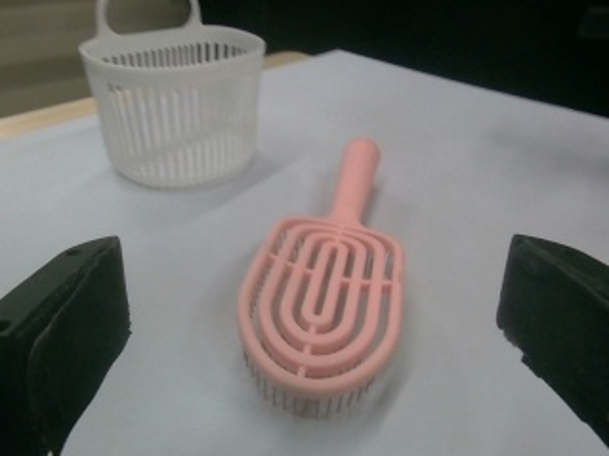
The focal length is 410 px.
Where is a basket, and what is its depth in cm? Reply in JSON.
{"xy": [174, 79], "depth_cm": 26.0}
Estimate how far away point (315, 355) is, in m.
0.172
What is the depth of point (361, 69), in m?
0.611
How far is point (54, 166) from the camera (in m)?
0.334
